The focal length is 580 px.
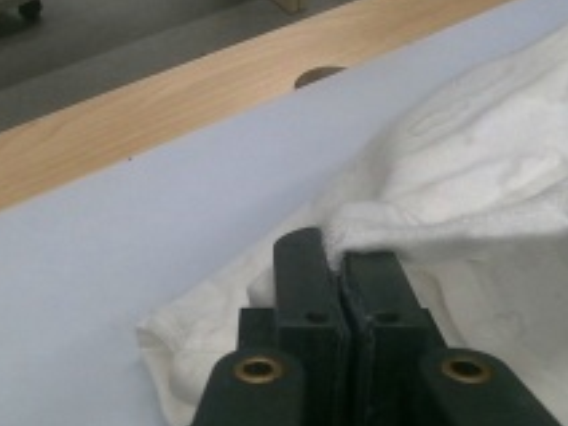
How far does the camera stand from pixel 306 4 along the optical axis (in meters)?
1.630

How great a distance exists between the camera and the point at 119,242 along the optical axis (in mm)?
275

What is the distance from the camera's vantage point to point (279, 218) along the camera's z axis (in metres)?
0.283

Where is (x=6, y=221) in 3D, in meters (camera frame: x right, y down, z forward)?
(-0.140, 0.004, 0.287)

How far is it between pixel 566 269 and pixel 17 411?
235mm

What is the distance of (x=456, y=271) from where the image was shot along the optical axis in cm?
25.3

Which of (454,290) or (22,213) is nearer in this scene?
(454,290)

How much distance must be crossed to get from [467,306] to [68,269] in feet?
0.584

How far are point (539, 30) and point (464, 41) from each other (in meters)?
0.052

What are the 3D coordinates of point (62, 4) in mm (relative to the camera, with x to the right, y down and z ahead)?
(-644, -607, 1693)

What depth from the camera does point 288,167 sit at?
30.8cm

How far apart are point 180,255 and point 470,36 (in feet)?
0.821

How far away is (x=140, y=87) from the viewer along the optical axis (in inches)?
15.64

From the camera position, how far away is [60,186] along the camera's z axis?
33.4 centimetres

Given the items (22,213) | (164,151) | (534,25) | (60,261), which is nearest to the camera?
(60,261)

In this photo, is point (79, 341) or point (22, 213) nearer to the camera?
point (79, 341)

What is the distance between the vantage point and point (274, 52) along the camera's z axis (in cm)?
42.2

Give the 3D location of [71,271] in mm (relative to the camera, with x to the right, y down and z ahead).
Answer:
(-98, 27, 264)

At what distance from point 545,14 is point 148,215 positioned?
306 mm

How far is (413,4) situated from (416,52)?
0.103 m

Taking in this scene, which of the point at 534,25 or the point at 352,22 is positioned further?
the point at 352,22

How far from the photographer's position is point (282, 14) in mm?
1617

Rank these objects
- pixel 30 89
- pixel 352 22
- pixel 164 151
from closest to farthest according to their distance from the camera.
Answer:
pixel 164 151, pixel 352 22, pixel 30 89
